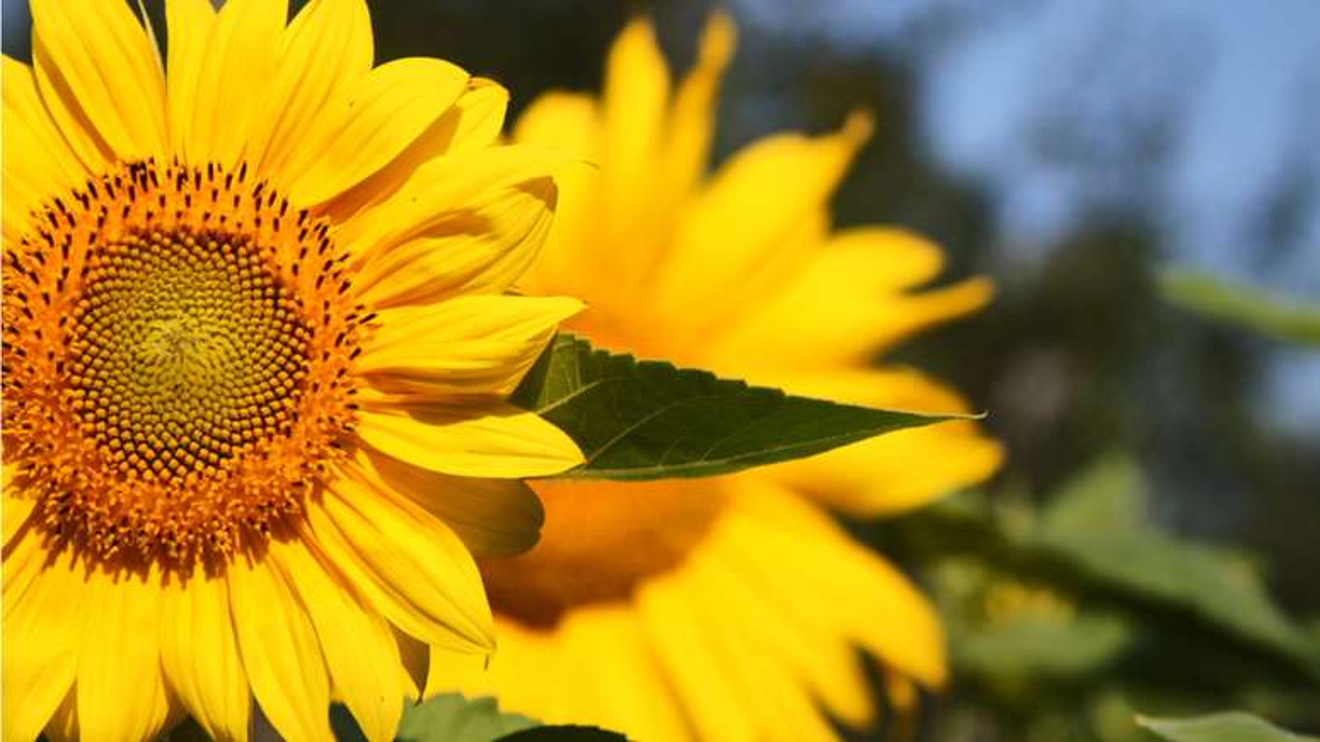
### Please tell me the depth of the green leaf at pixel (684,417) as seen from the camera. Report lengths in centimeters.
54.7

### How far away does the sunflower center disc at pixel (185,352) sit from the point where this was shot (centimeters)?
56.0

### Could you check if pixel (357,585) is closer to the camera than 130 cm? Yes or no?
Yes

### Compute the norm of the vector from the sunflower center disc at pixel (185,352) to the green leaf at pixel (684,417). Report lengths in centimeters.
9.6

